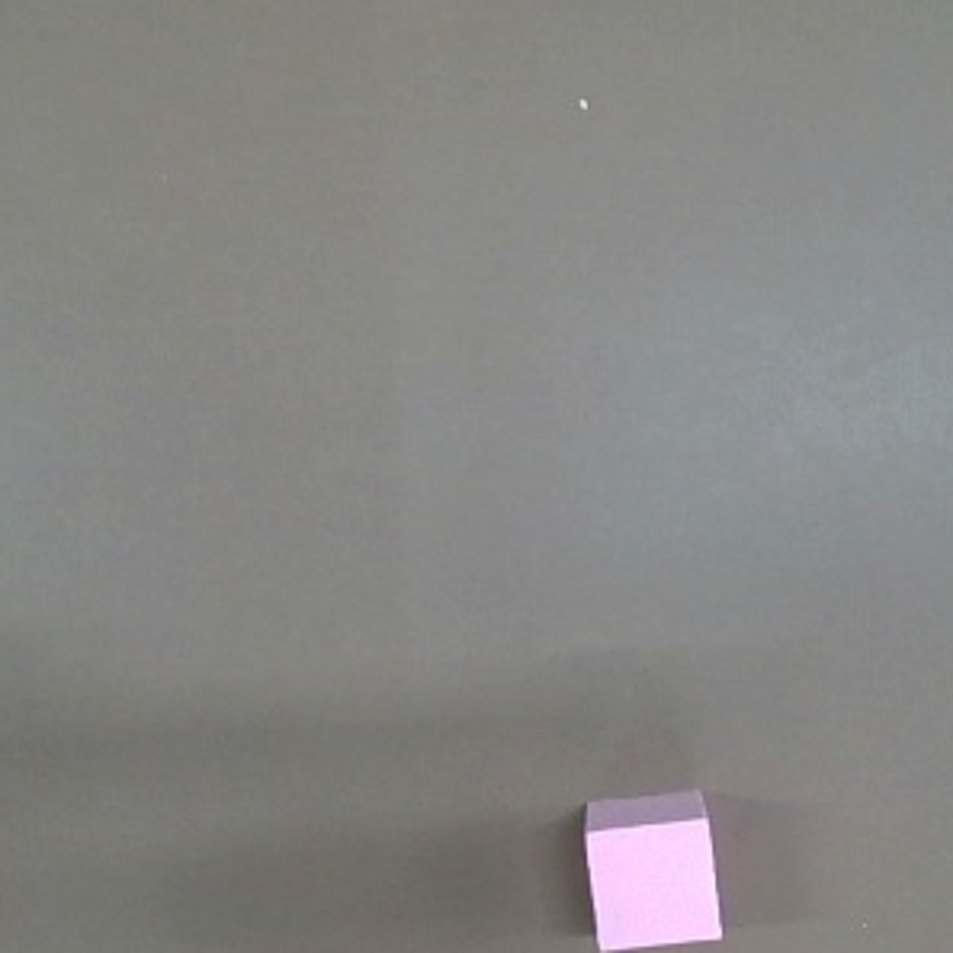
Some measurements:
[request] How wide do my fingers need to spread to hold the pink block seen at (646,845)?
A: 1 inch B: 2 inches
[reply] B
